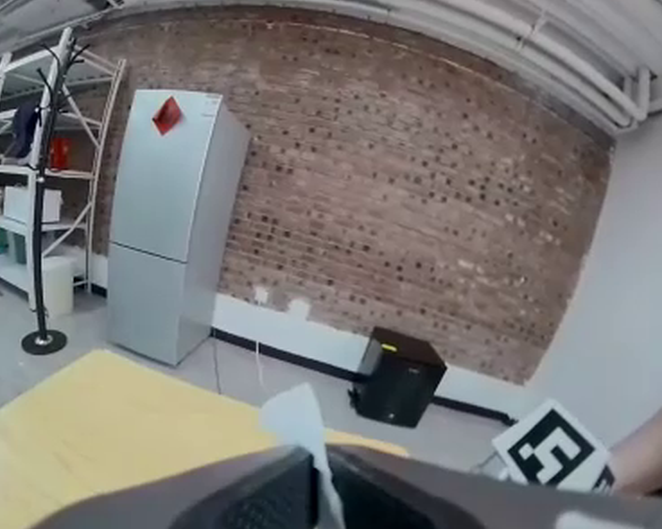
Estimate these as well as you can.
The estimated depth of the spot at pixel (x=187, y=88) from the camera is 68.8 in.
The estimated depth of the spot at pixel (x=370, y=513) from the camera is 2.6 in.
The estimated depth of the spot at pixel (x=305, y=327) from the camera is 76.0 in.
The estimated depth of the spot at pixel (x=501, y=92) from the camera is 65.1 in.
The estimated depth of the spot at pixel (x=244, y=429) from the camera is 13.7 in.
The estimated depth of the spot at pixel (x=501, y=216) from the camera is 69.6 in.
